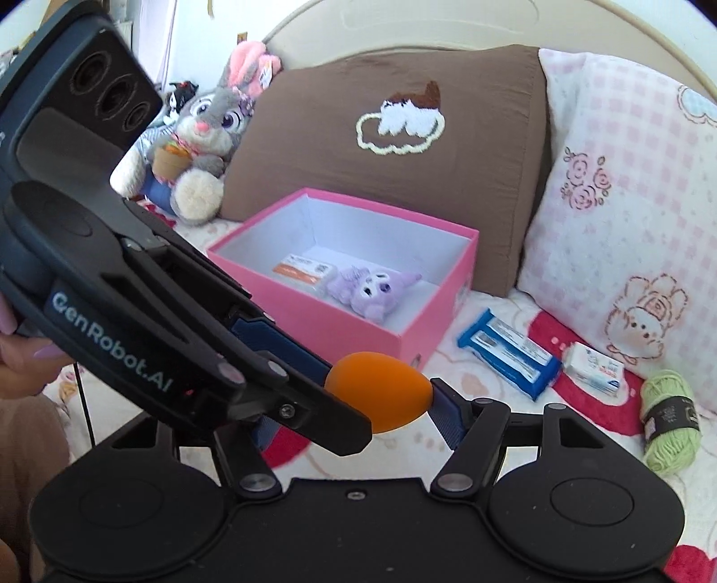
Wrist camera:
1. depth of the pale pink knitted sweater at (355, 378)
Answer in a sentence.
I can't spot any pale pink knitted sweater.
2. What is the Euclidean distance between point (186, 170) and point (331, 413)? Answer in a sentence.
My estimate is 71.7 cm.
3. Could you estimate how far the bunny toy at (202, 135) is from the camera? Tell me briefly.
62.6 cm or so.
